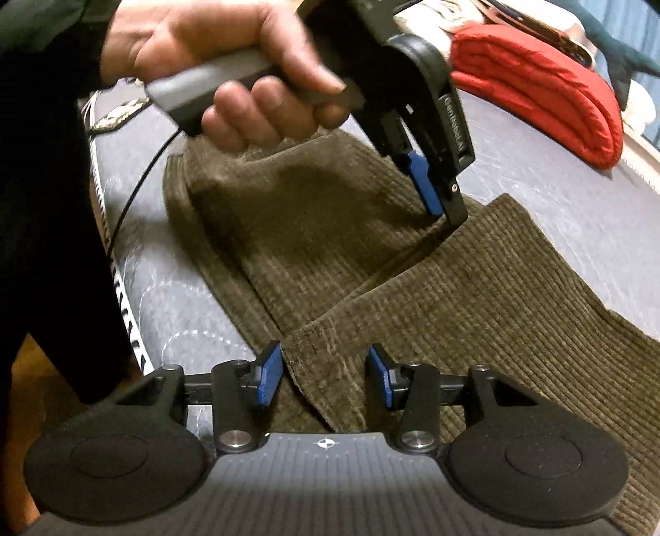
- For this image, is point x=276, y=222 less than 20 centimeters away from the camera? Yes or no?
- No
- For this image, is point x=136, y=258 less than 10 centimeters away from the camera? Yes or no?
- No
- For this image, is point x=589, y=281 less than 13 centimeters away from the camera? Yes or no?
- No
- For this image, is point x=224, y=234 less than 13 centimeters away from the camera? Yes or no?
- No
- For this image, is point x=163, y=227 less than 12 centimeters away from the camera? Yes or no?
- No
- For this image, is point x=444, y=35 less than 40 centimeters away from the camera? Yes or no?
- No
